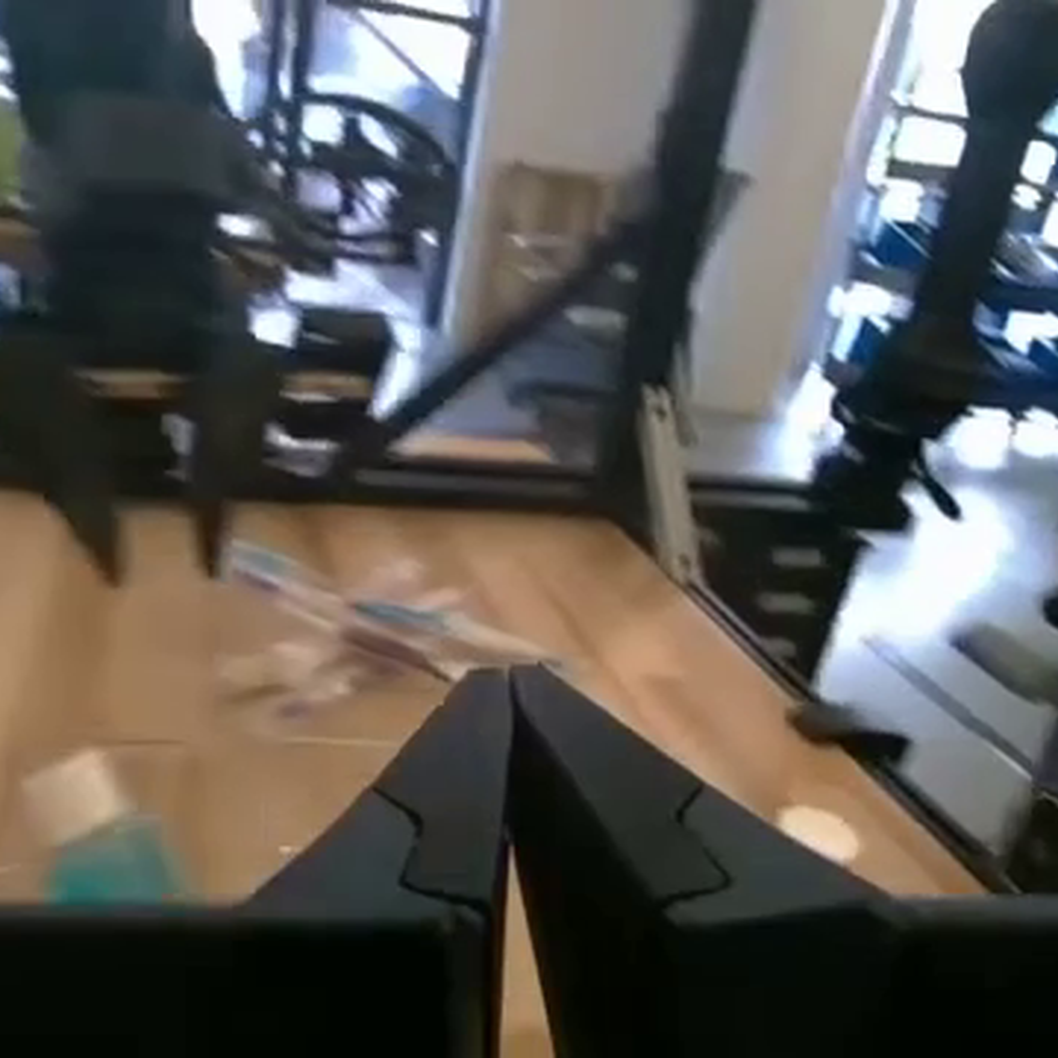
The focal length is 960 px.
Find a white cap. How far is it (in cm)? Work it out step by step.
Position in the image: (77, 797)
Opposite edges: (30, 817), (116, 779)
Span in pixels = sqrt((116 - 30)^2 + (817 - 779)^2) = 94 px
True span: about 3.4 cm
Distance = focal length * true span / span in pixels = 960 * 3.4 / 94 = 34.7 cm
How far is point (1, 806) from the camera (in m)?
0.36
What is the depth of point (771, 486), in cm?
82.9
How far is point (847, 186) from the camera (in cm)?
432.9
